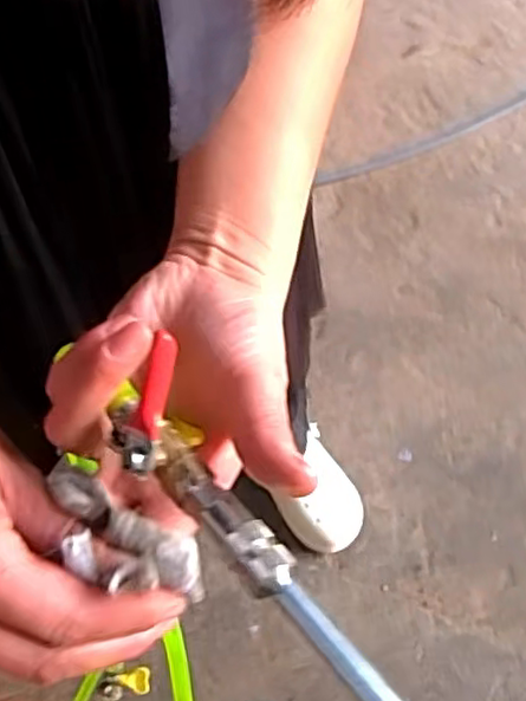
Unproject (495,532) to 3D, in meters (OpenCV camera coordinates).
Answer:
(0.332, 0.260, 1.098)

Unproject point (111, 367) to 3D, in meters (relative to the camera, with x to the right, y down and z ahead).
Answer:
(-0.053, 0.006, 0.261)

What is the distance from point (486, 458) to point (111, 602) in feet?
3.19

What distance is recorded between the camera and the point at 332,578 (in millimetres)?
1038

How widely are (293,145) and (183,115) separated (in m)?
0.08

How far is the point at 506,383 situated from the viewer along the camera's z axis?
1.20 m

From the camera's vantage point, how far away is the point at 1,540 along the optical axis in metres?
0.25

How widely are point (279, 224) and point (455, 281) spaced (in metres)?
1.01

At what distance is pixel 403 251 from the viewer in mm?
1301

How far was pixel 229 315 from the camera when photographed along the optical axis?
0.29 meters

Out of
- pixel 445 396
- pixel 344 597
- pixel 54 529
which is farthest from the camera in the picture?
pixel 445 396

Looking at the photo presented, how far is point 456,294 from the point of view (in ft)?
4.16

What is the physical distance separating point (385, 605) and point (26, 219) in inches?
27.22

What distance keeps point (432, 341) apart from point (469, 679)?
502 mm

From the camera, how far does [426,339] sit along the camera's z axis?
122.8 centimetres

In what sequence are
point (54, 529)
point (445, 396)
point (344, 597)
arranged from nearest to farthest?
point (54, 529) → point (344, 597) → point (445, 396)

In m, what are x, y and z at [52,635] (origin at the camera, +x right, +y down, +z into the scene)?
(-0.069, 0.093, 0.247)

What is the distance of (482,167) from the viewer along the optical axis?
4.646 ft

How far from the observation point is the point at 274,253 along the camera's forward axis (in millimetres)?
325

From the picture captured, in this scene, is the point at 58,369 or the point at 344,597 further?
the point at 344,597

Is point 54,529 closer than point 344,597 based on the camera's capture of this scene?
Yes

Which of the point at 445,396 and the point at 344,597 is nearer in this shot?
the point at 344,597

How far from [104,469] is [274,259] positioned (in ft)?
0.37
